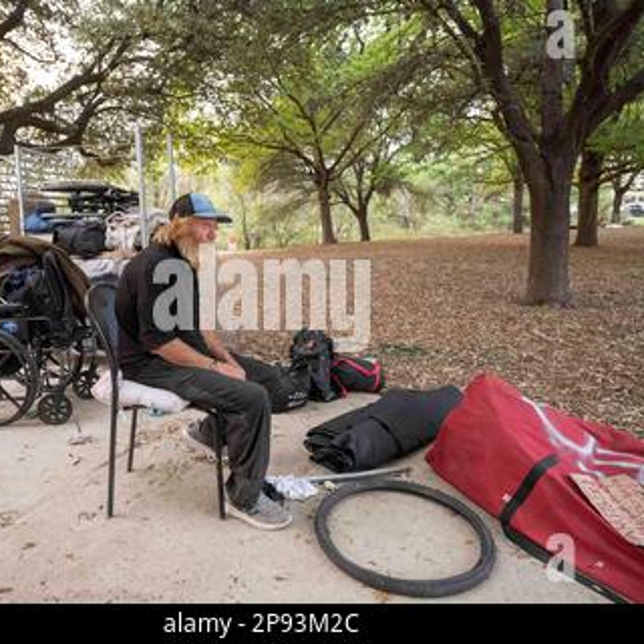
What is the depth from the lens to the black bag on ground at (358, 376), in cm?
381.1
